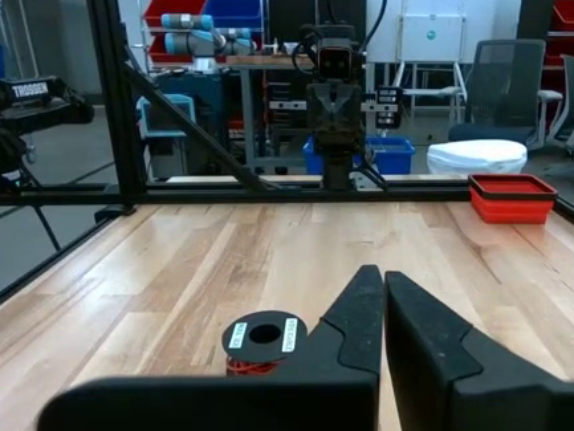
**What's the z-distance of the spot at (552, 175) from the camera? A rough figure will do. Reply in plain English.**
From the viewpoint of this photo, the spot at (552, 175) is 3354 millimeters away.

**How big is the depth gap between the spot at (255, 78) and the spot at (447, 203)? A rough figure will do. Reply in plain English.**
In this image, the spot at (255, 78) is behind the spot at (447, 203) by roughly 1934 millimeters.

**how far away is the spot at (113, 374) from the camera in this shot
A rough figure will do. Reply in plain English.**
The camera sees the spot at (113, 374) at a depth of 370 millimeters.

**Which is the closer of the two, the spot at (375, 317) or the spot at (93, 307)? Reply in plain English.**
Of the spot at (93, 307) and the spot at (375, 317), the one nearer the lens is the spot at (375, 317).

